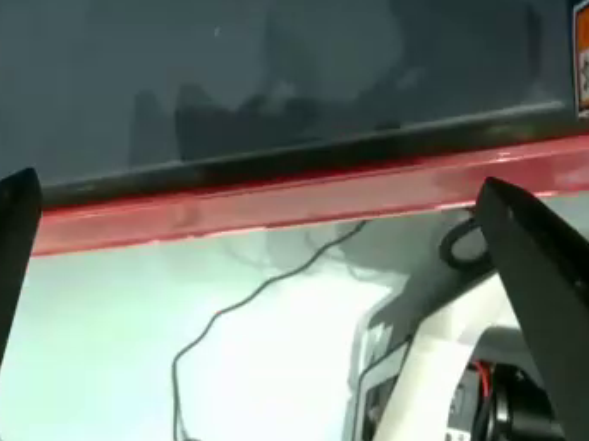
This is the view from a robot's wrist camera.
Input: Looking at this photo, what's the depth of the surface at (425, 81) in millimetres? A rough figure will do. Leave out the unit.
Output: 193
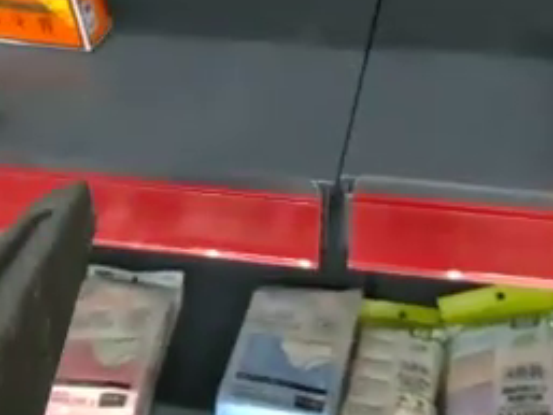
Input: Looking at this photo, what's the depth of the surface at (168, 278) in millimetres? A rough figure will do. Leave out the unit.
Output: 841
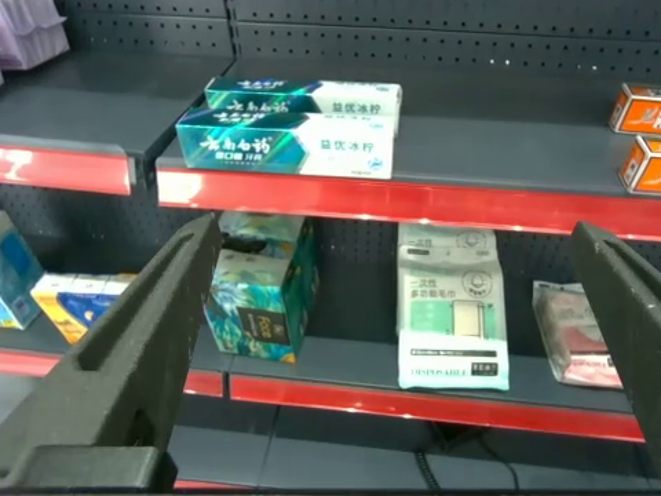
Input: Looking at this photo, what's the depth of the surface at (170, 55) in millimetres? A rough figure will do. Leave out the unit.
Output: 678
